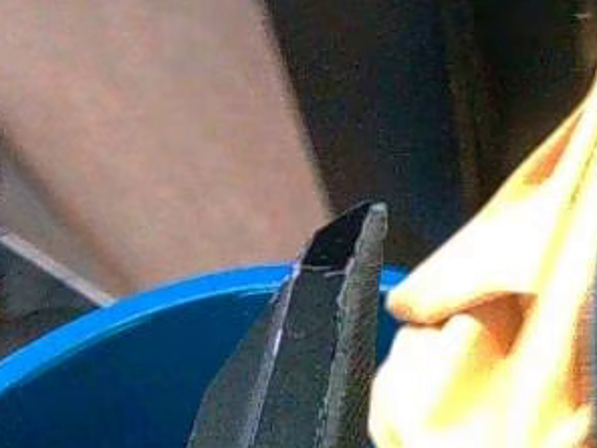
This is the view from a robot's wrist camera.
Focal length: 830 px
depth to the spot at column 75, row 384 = 36 centimetres
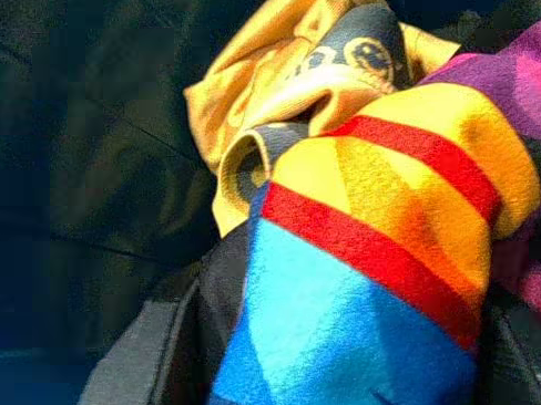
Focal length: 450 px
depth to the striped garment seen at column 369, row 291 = 7 centimetres
